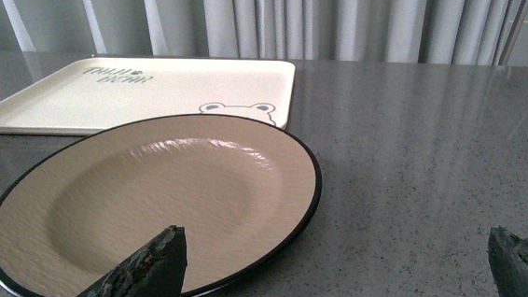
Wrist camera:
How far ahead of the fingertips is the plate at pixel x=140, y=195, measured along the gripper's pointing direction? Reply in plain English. The remaining forward travel before the fingers are even with the plate at pixel x=140, y=195 is 6.8in.
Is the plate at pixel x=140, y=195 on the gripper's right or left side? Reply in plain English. In the photo, the plate at pixel x=140, y=195 is found to the left of the gripper.
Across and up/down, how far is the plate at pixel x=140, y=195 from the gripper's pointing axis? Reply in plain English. To center the plate at pixel x=140, y=195 on the tool axis, the gripper moves 5.5in to the left and 4.5in down.
